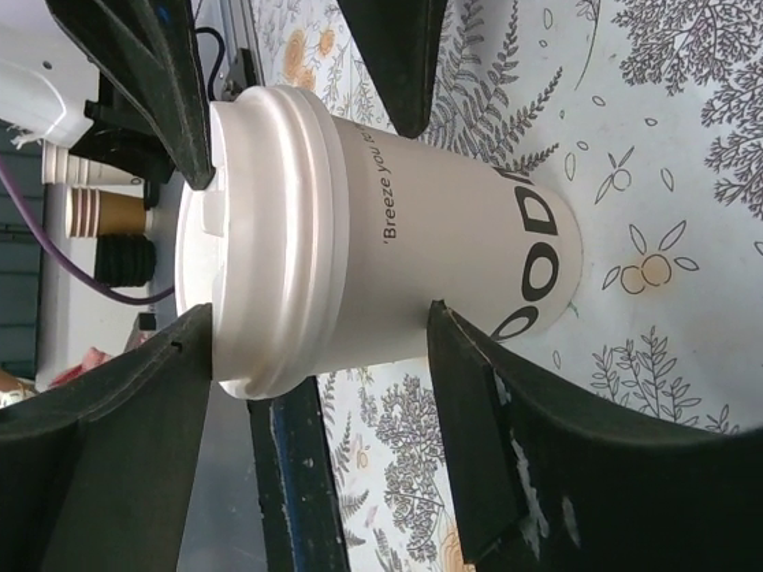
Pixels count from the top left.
[request] Facing the lens head-on, would the white lid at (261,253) be off to your left or right?
[reply] Right.
[request] Which side of the frame, left or right, is free of the white lid?
[reply] Right.
